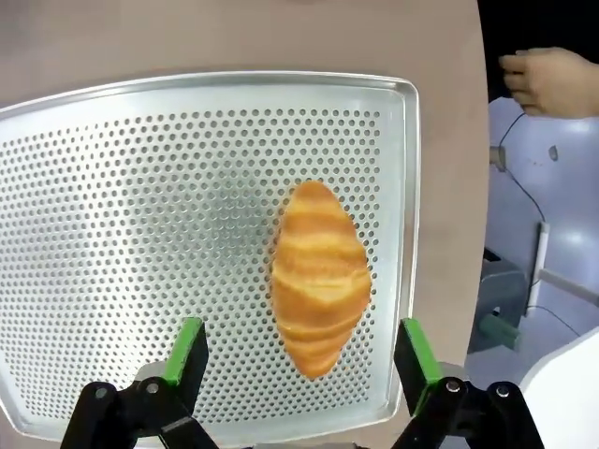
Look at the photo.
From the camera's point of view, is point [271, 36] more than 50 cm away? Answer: No.
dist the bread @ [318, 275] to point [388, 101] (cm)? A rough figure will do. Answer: The Euclidean distance from the bread @ [318, 275] to point [388, 101] measures 14 cm.
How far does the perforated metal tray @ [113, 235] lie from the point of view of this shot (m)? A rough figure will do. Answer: From the lens, the perforated metal tray @ [113, 235] is about 0.22 m away.
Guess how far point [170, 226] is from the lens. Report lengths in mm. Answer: Point [170, 226] has a depth from the camera of 224 mm.
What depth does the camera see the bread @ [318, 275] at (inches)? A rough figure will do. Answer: Looking through the camera, the bread @ [318, 275] is about 8 in away.
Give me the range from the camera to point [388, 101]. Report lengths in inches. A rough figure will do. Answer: Point [388, 101] is at a depth of 9 in.
